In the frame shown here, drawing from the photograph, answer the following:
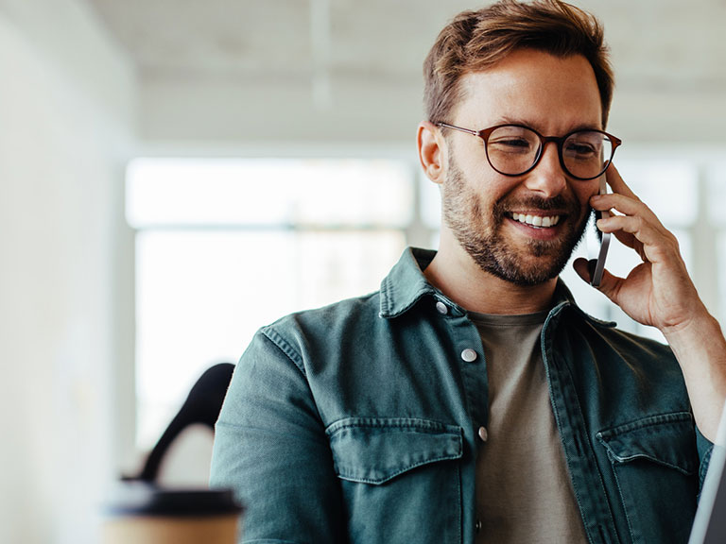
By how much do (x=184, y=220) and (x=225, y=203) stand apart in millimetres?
236

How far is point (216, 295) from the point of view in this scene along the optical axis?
260 inches

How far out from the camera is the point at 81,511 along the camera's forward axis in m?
5.56

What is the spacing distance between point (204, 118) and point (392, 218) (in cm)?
114

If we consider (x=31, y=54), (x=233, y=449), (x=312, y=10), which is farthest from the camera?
(x=312, y=10)

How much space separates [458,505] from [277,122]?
205 inches

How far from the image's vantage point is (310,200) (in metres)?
6.63

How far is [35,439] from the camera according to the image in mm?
4618

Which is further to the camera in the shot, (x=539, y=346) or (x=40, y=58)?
(x=40, y=58)

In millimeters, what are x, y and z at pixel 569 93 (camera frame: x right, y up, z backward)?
(244, 212, -1463)

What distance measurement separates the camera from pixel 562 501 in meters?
1.36

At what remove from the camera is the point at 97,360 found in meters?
5.98

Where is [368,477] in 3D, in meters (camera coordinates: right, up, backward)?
(0.01, -0.22, -1.35)

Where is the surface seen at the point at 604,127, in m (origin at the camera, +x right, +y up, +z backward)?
(0.30, 0.18, -1.54)

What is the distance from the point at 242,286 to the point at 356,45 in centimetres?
155

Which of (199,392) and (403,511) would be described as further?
(199,392)

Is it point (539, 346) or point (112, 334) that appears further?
point (112, 334)

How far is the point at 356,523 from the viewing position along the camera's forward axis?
1.35 m

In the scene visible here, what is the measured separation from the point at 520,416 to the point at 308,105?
512cm

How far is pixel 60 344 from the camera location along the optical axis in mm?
5145

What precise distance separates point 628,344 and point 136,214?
5177 millimetres

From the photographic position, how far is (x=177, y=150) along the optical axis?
6462 millimetres

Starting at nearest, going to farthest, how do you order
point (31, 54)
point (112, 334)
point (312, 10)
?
point (31, 54), point (312, 10), point (112, 334)
